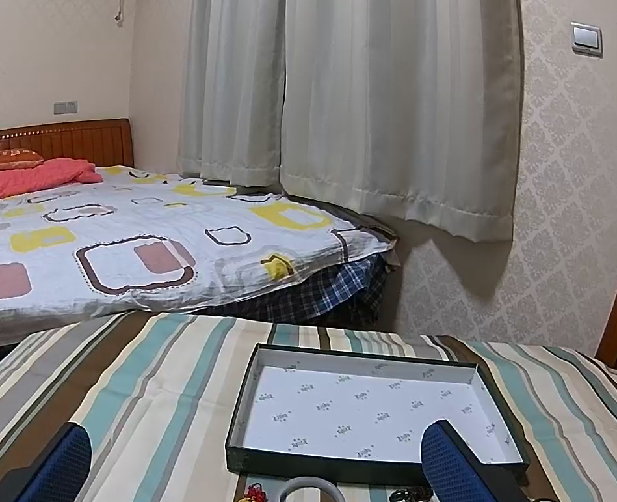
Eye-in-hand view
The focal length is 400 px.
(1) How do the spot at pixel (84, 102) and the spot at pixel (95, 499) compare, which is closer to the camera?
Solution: The spot at pixel (95, 499).
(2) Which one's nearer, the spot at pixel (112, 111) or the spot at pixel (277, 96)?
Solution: The spot at pixel (277, 96).
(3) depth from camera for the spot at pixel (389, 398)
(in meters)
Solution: 0.50 meters.
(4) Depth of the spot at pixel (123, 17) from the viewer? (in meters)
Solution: 2.40 meters.
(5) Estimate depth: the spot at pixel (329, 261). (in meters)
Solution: 1.11 meters.
